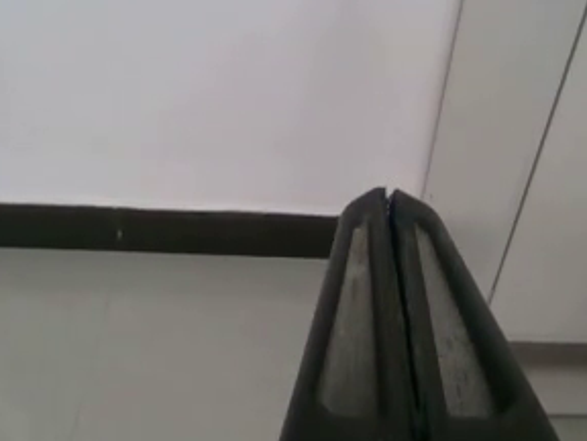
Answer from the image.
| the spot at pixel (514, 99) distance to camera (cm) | 46.9 |
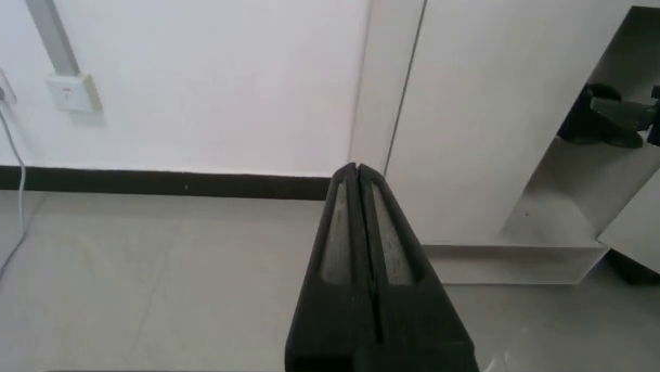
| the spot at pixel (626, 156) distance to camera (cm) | 60.1 |
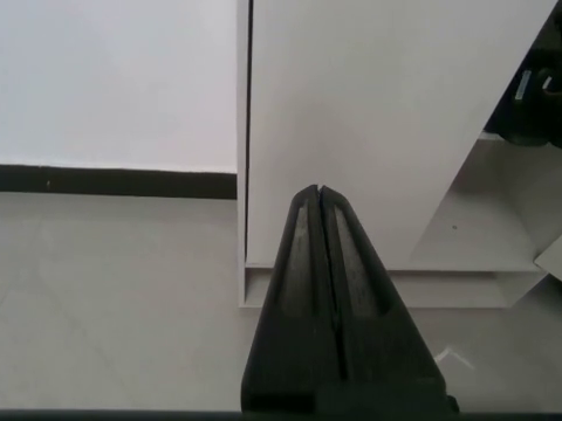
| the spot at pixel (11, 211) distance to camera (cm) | 68.4 |
